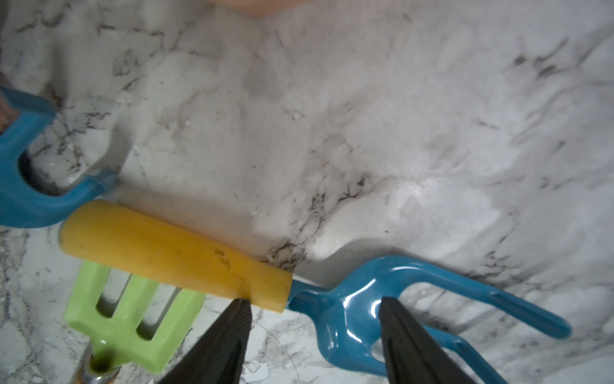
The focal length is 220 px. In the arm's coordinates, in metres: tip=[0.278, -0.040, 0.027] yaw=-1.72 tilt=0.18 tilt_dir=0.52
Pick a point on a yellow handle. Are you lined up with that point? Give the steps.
Yellow handle: at (179, 256)
Spot straight below the gripper: (312, 291)
Offset right in the picture ≈ -0.059 m
Offset up in the picture ≈ 0.021 m
Picture right, in the arm's axes = (cos(yaw), sin(yaw)) = (cos(-1.72), sin(-1.72)) = (-0.149, -0.989)
Picture up, in the arm's axes = (-sin(yaw), cos(yaw)) = (0.989, -0.149)
Move = offset right · picture right + offset up · picture up = -0.059 · (-0.149, -0.989) + 0.021 · (0.989, -0.149) = (0.030, 0.055) m
New position = tip + move = (0.278, -0.040) + (0.030, 0.055) = (0.308, 0.015) m
Length of the move = √(0.030² + 0.055²) = 0.063 m
Lined up (within 0.02 m)? 0.063 ≥ 0.02, so no
